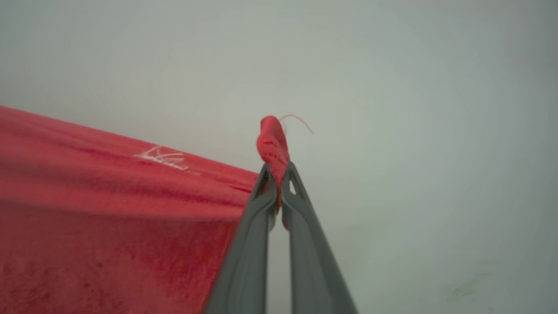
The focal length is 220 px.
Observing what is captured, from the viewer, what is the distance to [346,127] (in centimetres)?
25.8

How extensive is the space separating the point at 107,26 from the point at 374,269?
0.468 metres

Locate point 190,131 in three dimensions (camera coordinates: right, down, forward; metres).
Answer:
(-0.108, -0.028, 0.263)

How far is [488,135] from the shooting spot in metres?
0.259

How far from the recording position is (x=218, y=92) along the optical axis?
252 mm

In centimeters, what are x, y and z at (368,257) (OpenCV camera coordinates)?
(12.9, 14.6, 29.7)

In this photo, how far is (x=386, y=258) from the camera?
298 mm

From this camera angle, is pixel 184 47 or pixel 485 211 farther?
pixel 485 211

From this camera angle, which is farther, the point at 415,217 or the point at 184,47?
the point at 415,217

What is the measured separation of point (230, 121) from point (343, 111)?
137 mm

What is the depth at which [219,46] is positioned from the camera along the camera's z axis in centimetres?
24.3

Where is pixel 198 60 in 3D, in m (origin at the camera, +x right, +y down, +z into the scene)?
(-0.092, -0.109, 0.246)

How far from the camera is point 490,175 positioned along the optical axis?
10.65 inches

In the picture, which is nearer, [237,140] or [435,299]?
[237,140]

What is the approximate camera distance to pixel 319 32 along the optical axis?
0.241 meters

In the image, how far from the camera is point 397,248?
11.60 inches

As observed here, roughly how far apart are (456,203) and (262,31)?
335 mm

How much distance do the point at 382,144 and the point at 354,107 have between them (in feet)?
0.190

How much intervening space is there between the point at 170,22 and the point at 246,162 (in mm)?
184

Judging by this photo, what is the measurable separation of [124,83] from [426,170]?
39.4 cm

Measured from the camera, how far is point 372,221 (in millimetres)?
284
